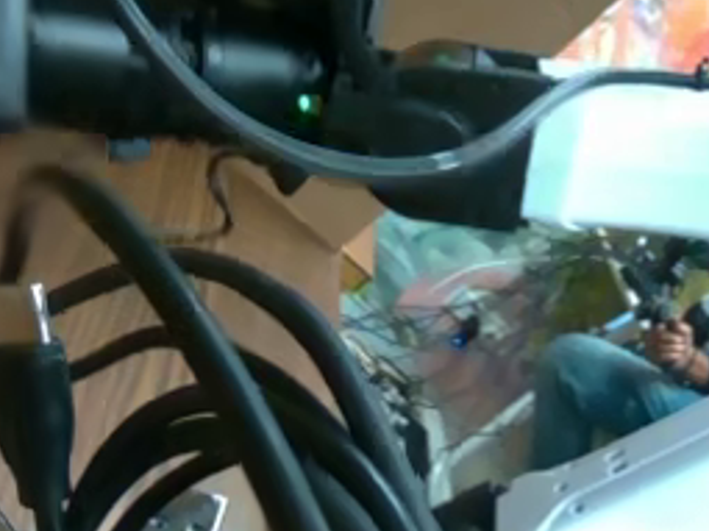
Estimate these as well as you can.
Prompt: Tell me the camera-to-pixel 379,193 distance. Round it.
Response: 0.33m

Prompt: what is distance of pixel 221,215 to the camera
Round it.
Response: 0.80m

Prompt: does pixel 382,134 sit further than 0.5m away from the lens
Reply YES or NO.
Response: NO

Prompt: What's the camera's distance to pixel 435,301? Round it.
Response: 2.89m

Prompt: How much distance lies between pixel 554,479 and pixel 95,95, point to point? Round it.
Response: 0.27m

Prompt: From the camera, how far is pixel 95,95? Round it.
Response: 0.31m

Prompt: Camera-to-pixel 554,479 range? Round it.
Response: 0.43m

